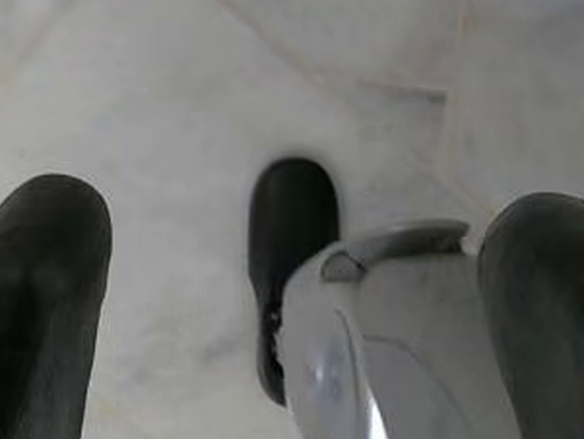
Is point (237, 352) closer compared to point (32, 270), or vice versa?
point (32, 270)

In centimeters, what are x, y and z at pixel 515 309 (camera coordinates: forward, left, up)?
(9.7, -2.6, -1.1)

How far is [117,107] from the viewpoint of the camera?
0.61m

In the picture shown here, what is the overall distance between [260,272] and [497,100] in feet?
0.75

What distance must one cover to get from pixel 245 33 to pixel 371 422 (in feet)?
1.34

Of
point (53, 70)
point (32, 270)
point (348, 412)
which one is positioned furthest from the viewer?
point (53, 70)

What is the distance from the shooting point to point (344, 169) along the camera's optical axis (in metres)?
0.63

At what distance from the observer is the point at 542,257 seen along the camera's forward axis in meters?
0.09

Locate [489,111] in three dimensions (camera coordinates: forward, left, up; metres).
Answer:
(0.630, -0.154, 0.084)

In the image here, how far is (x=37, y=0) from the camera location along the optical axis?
1.937 feet

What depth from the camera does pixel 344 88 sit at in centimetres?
61.9

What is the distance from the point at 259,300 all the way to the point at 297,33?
0.21 metres

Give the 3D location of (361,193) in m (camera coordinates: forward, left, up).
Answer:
(0.631, -0.054, 0.020)

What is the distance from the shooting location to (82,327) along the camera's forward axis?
0.291ft

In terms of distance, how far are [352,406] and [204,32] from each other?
402 millimetres

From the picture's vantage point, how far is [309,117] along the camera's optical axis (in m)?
0.62

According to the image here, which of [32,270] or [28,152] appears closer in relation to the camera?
[32,270]

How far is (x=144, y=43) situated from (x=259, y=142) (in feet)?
0.38

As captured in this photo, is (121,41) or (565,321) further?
(121,41)

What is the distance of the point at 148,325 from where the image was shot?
0.63m

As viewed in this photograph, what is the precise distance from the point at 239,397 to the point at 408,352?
43.8 cm

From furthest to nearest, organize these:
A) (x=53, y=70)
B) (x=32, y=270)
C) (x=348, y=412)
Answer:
(x=53, y=70)
(x=348, y=412)
(x=32, y=270)

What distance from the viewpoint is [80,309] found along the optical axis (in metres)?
0.09
